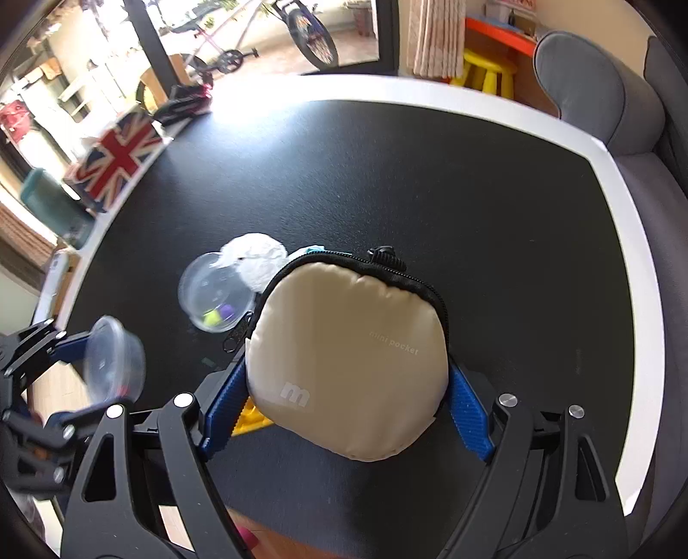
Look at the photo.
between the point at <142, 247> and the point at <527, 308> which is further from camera point at <142, 247>
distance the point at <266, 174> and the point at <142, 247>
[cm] 16.2
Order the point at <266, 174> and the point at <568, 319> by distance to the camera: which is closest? point at <568, 319>
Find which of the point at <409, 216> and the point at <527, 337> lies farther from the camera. point at <409, 216>
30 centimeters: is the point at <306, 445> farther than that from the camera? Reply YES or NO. NO
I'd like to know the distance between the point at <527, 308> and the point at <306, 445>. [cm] 17.8
